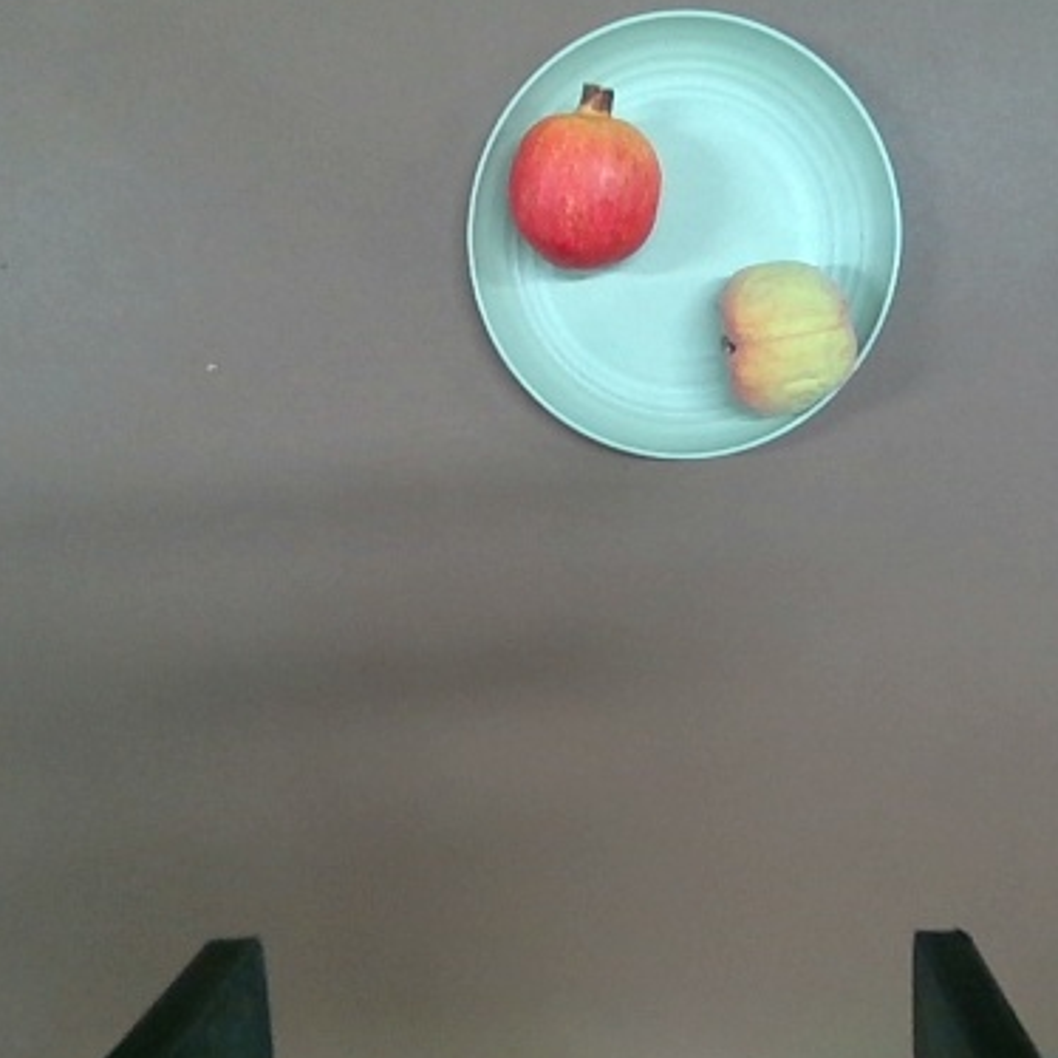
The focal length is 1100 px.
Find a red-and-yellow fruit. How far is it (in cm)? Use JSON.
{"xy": [785, 315], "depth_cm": 53.3}
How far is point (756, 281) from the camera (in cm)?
54.4
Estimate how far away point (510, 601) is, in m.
0.624
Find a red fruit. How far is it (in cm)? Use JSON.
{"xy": [584, 188], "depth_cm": 49.3}
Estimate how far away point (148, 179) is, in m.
0.587
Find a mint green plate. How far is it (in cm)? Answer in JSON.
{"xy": [779, 173], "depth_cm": 56.9}
